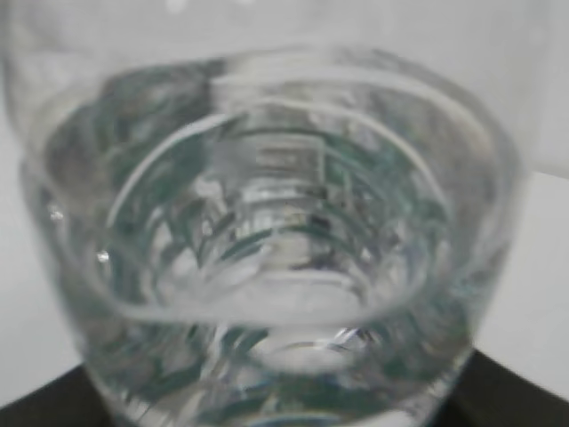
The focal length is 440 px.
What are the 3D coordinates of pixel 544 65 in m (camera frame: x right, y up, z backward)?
(0.280, 0.142, -0.476)

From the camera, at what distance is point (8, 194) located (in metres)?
0.505

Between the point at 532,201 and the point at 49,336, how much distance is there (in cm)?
49.7

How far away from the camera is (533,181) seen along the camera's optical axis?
520 mm

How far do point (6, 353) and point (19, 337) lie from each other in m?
0.015

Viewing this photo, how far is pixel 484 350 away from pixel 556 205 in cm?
22.6

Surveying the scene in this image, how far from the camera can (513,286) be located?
39.3 centimetres

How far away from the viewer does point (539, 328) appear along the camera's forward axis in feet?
1.177

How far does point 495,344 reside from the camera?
34.8cm

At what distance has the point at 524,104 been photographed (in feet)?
1.668

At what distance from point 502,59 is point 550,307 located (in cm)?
26.4

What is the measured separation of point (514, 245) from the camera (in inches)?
17.08

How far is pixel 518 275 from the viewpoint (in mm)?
405

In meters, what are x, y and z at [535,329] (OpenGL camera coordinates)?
(0.203, -0.108, -0.359)

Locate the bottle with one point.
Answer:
(268,241)
